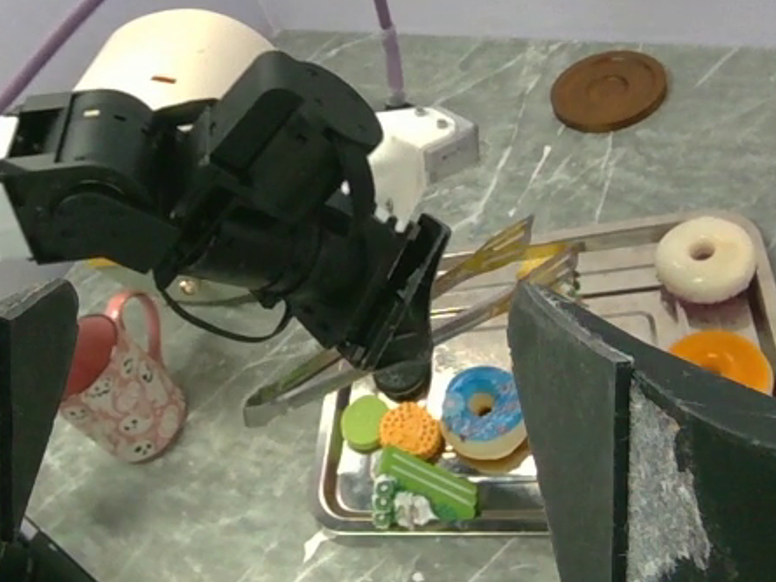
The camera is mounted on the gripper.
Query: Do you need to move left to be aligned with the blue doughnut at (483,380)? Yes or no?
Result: no
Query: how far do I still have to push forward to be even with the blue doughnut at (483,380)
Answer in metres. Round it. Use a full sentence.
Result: Looking down the gripper's axis, the fingertips are behind the blue doughnut at (483,380) by 0.18 m.
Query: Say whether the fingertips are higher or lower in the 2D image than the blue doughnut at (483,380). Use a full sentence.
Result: The fingertips are higher in the 2D image.
